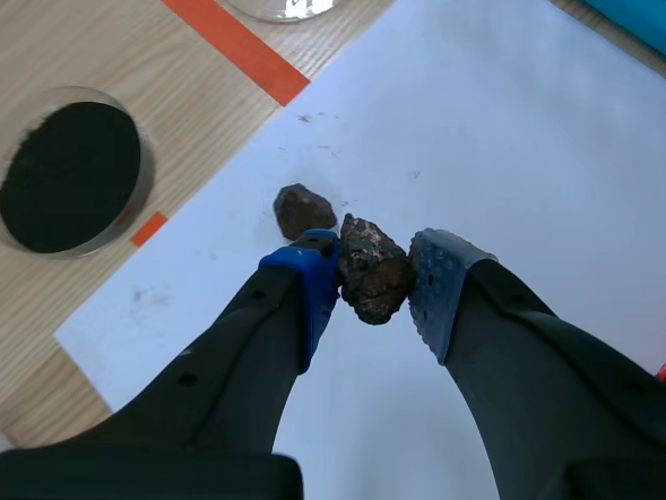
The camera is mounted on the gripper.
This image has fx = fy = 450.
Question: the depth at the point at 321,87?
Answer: 23.0cm

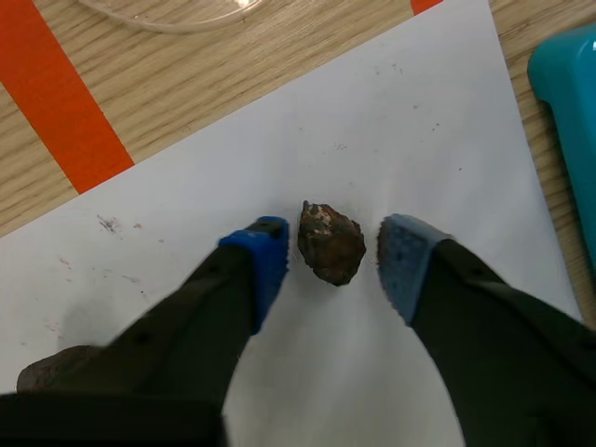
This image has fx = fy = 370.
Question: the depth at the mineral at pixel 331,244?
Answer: 12.1cm

